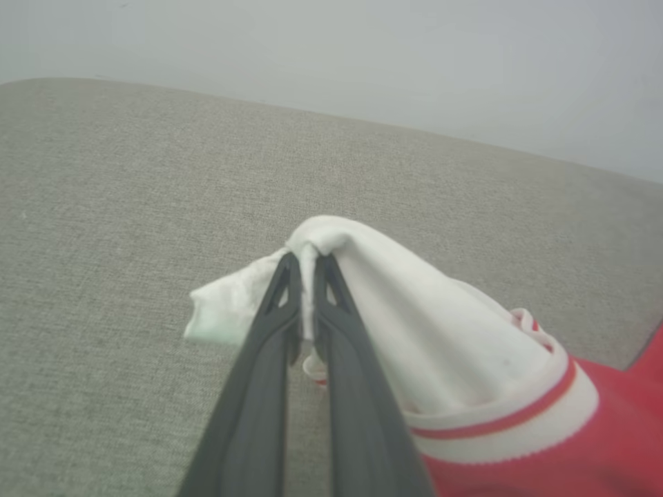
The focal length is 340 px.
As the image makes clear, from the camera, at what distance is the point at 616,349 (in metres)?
0.205

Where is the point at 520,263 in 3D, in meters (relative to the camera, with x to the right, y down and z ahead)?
(0.133, 0.010, 0.242)

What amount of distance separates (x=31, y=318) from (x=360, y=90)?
517 millimetres

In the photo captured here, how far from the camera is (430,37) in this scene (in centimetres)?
48.2

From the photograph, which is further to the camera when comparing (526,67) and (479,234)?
(526,67)

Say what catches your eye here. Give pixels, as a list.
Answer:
- white sleeve (432, 324)

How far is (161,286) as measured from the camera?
177mm

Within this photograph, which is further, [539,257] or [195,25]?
[195,25]

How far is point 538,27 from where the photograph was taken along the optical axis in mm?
470

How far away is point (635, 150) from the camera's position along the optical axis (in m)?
0.593

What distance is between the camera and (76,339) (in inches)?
5.90

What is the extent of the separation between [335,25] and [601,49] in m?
0.397

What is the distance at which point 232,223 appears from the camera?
0.721ft

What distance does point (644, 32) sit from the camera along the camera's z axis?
467 mm

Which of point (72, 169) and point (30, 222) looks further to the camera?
point (72, 169)

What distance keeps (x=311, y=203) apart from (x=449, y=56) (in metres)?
0.405

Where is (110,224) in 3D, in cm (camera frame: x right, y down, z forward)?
(-13.6, -1.5, 20.1)

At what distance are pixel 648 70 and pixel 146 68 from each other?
31.10 inches
